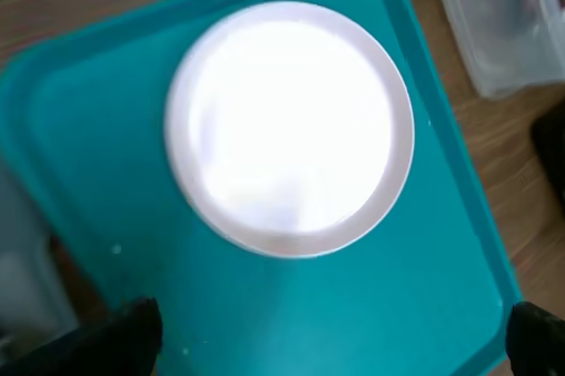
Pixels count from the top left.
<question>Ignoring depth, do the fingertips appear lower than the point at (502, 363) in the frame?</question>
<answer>No.</answer>
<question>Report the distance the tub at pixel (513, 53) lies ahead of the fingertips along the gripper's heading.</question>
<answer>25.6 centimeters.</answer>
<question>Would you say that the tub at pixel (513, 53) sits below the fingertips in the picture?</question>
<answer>No.</answer>
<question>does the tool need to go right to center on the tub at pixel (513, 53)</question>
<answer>Yes.</answer>
